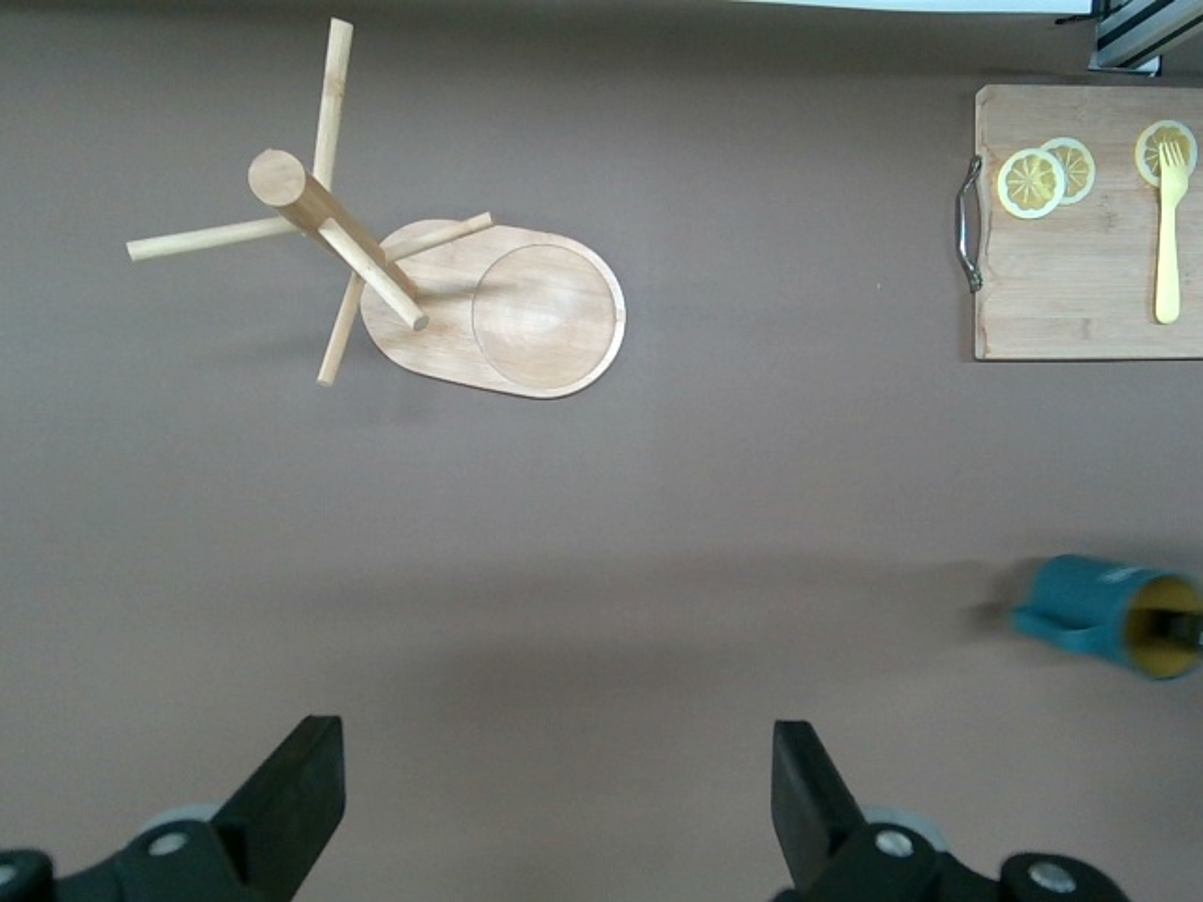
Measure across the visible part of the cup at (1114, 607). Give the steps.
Real size ≈ 7.9 cm
Opposite edges: (1100, 658), (1126, 566)
Apparent size = √((1126 − 1100)² + (658 − 566)²) = 96 px
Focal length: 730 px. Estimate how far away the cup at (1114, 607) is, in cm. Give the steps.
Depth = focal length × real size ÷ apparent size = 730 × 7.9 ÷ 96 = 60.1 cm
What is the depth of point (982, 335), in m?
0.65
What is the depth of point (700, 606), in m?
0.64
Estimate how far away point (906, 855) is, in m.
0.10
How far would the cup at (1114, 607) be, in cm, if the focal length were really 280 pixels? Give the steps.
Depth = focal length × real size ÷ apparent size = 280 × 7.9 ÷ 96 = 23.0 cm
